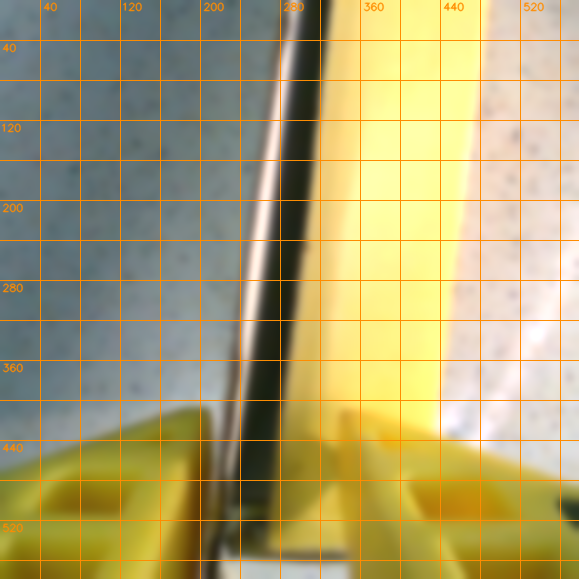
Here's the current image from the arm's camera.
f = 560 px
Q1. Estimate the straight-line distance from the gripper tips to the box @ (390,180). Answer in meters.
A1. 0.047

